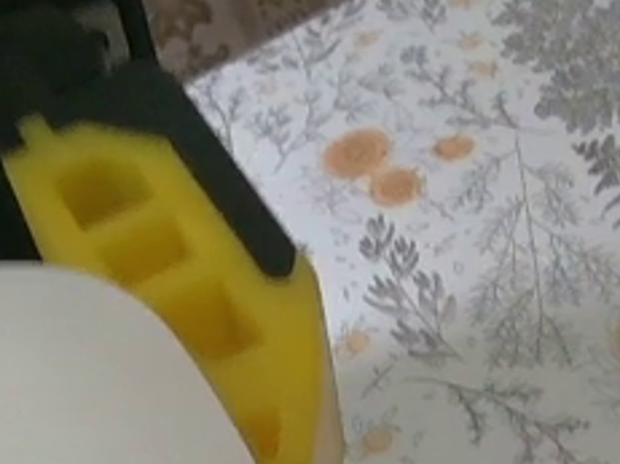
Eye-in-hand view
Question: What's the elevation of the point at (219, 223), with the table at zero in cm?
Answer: 28.7 cm

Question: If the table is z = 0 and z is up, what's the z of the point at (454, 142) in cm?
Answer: 0.0 cm

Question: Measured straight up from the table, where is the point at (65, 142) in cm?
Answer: 29.6 cm

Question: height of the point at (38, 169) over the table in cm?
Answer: 29.6 cm

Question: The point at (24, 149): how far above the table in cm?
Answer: 29.8 cm

